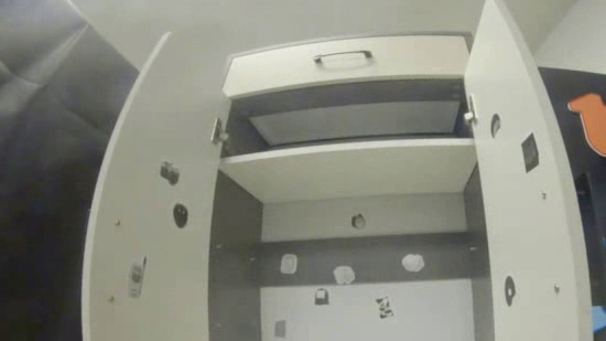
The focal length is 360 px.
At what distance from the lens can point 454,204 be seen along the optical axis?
0.739 meters

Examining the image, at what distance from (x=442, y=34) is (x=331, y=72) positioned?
0.852ft

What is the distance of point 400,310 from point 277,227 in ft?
1.157

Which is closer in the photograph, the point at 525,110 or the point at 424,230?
the point at 525,110

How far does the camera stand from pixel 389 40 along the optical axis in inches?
26.73

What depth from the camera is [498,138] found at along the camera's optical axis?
15.97 inches

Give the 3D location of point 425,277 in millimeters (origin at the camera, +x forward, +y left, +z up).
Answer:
(683, -261, -255)

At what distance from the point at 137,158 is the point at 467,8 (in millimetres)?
1872

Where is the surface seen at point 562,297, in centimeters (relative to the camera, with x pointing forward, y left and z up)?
(20.7, -20.5, -10.5)

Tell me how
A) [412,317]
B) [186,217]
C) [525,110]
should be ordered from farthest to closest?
[412,317]
[186,217]
[525,110]

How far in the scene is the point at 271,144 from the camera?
2.840ft

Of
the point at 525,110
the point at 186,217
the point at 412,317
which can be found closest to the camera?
the point at 525,110

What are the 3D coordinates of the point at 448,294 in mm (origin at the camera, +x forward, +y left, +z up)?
(654, -308, -292)

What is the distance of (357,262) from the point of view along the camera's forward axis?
2.415 feet

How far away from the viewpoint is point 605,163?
2.329ft

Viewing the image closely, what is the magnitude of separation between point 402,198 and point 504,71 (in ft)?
1.527

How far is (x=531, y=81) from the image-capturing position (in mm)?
286

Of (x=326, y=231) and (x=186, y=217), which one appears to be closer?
(x=186, y=217)

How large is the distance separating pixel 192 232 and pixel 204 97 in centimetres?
25.6

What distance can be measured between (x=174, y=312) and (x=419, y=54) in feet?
2.148

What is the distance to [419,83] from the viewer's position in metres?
0.627

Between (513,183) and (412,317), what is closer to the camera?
(513,183)

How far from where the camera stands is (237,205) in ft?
2.288
